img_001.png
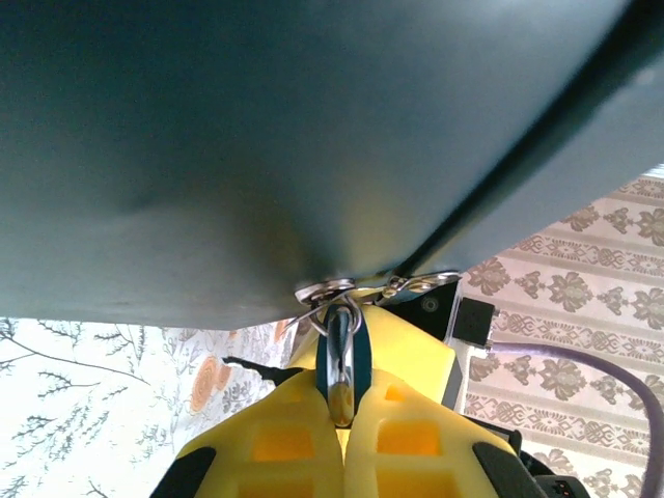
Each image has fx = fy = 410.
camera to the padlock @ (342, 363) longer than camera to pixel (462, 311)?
no

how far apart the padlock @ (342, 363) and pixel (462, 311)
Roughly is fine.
14 cm

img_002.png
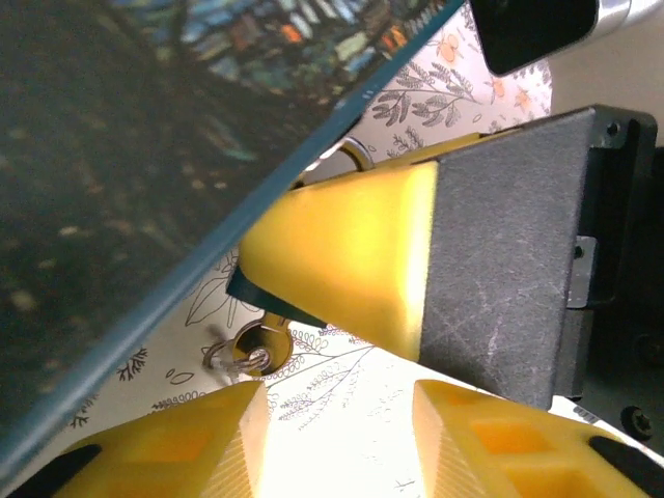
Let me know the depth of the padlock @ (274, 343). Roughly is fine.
12 cm

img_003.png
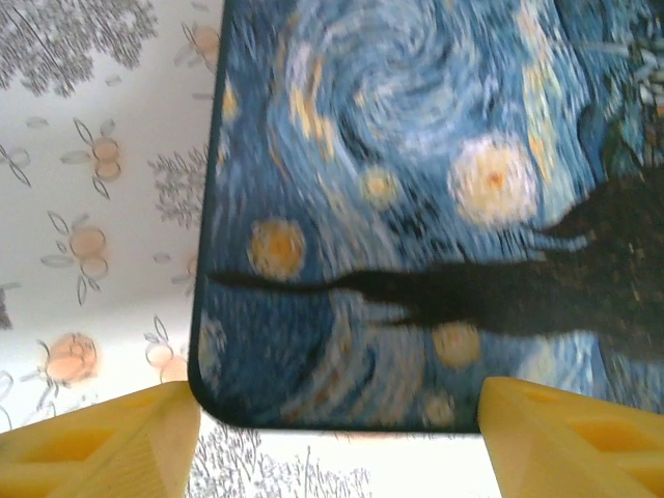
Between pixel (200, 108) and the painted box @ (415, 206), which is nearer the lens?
the painted box @ (415, 206)

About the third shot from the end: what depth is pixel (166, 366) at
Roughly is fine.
22 cm

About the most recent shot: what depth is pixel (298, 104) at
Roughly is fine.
9 cm

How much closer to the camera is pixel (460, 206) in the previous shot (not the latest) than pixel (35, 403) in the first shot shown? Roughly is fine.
6 cm

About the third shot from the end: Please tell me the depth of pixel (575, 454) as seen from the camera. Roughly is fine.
61 cm

